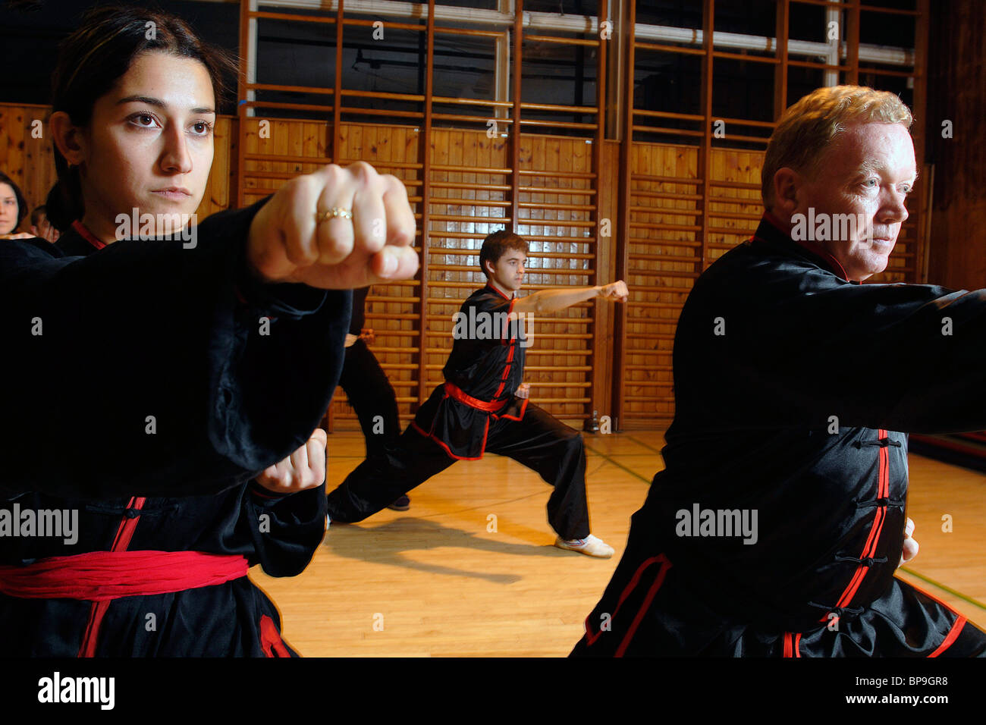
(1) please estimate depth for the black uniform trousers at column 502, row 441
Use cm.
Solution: 430.0
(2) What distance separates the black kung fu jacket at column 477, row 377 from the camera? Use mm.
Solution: 4222
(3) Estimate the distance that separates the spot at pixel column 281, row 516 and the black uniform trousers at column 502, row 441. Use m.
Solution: 2.306
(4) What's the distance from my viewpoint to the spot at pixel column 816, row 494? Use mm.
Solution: 2133
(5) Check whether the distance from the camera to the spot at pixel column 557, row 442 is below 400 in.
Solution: yes
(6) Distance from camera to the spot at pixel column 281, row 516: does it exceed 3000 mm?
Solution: no
